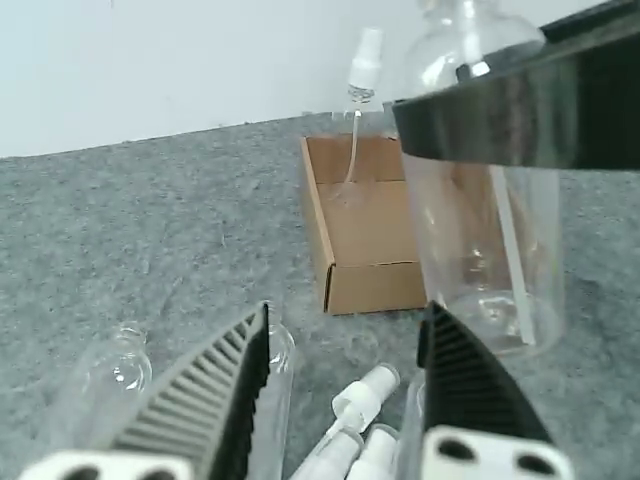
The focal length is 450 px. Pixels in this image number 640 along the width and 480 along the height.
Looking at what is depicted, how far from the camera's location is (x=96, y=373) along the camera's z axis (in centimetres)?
32.2

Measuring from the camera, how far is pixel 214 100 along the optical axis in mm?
585

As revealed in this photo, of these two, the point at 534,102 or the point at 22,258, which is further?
the point at 22,258

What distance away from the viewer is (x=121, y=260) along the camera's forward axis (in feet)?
1.336

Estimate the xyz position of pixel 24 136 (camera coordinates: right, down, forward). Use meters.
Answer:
(-0.349, -0.127, 0.537)

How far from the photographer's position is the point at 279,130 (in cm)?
57.6

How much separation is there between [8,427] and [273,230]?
25.5 cm

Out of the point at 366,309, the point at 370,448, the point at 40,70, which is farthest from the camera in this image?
the point at 40,70

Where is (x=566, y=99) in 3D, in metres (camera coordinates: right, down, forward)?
(0.042, -0.025, 0.078)

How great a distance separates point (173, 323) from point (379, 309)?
0.164m

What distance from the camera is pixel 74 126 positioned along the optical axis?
1.803 feet

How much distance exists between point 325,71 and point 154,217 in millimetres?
309

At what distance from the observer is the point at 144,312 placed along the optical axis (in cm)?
36.6

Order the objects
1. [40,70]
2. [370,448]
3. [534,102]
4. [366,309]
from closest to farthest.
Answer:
1. [534,102]
2. [370,448]
3. [366,309]
4. [40,70]

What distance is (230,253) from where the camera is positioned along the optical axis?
0.417 metres

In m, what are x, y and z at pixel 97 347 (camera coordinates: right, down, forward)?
(-0.166, 0.078, 0.339)

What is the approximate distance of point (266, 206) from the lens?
0.469 metres

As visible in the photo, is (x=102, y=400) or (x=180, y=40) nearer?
(x=102, y=400)

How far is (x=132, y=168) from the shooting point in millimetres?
510

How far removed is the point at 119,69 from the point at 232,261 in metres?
0.291

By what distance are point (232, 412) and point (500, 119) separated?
0.077 meters

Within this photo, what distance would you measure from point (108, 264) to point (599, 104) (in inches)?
15.99

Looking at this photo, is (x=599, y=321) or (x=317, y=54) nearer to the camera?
(x=599, y=321)
